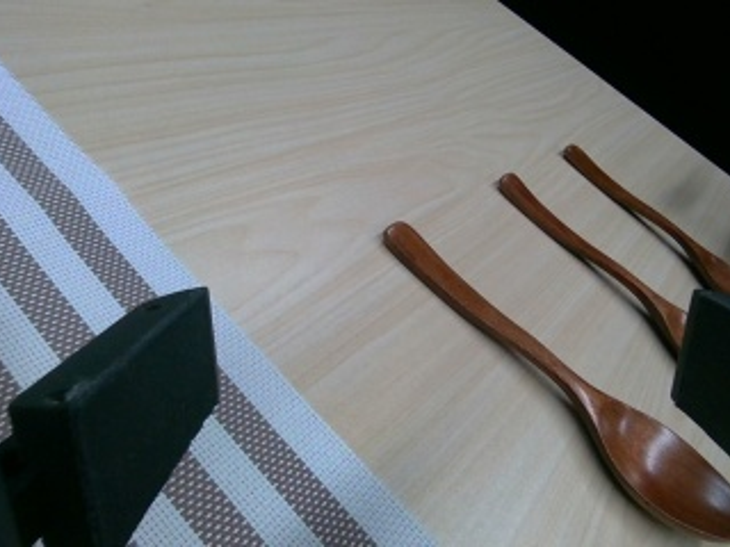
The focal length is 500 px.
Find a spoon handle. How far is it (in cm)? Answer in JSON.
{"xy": [416, 256], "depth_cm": 22.3}
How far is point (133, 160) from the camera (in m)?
0.202
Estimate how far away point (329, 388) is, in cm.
17.2
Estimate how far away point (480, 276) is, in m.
0.241
